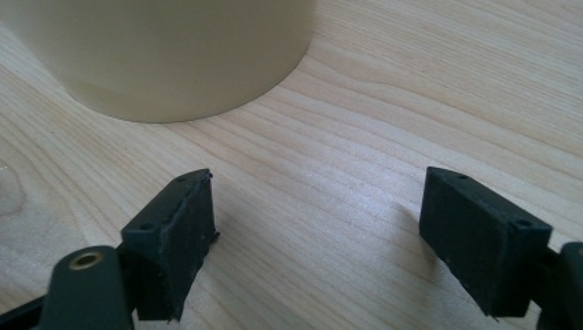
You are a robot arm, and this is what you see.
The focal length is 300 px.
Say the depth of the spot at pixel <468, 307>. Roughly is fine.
About 9 cm.
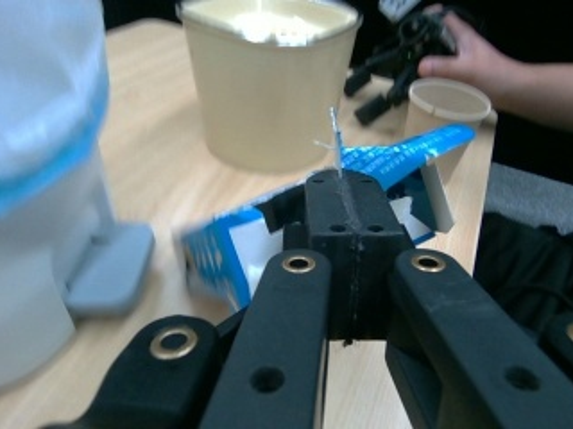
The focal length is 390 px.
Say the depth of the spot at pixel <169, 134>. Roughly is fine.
About 42 cm.
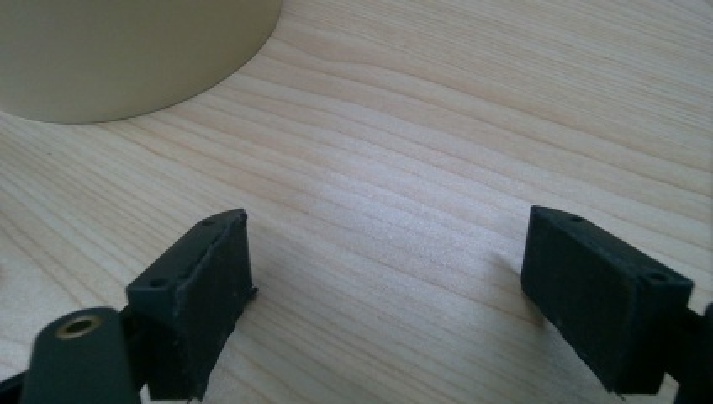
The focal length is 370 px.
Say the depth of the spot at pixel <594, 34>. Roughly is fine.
About 16 cm.
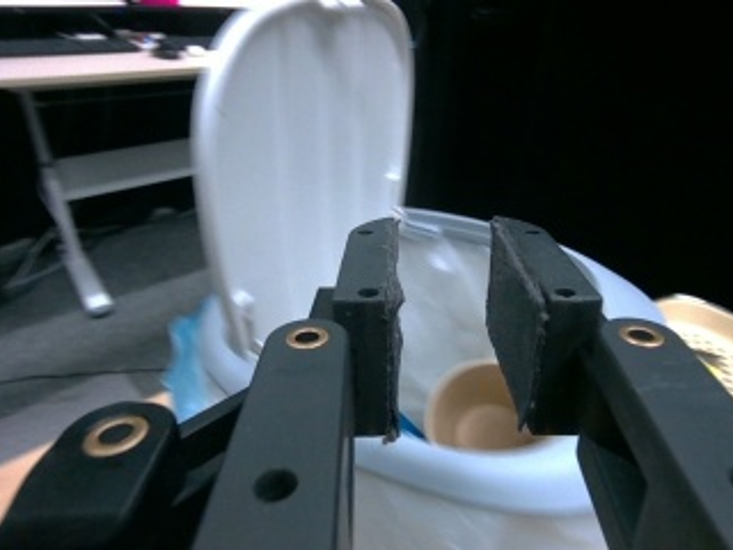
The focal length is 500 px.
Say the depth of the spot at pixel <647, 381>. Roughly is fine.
About 6 cm.
